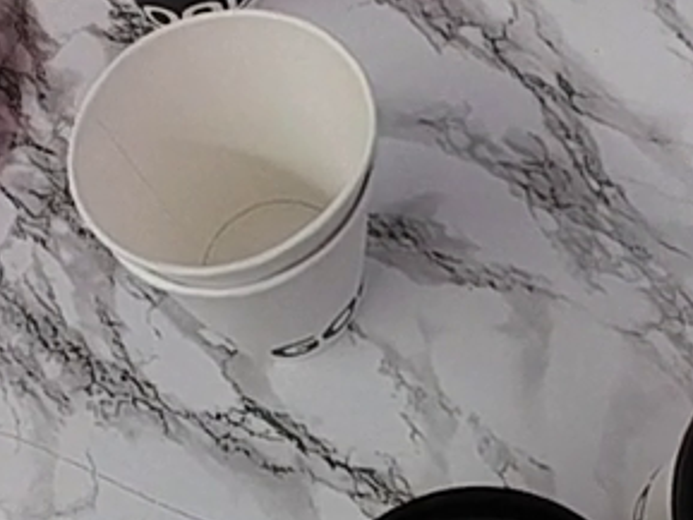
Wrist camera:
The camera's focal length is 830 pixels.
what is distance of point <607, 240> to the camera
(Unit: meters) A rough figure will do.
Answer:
I'd say 0.34m.
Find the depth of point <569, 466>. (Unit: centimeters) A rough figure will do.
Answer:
Point <569, 466> sits about 30cm away.
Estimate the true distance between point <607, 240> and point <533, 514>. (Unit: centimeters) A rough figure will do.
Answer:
Around 18cm, point to point.
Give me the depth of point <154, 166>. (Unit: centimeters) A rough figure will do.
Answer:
26cm from the camera.
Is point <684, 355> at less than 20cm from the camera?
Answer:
no
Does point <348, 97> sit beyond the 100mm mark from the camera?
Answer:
yes
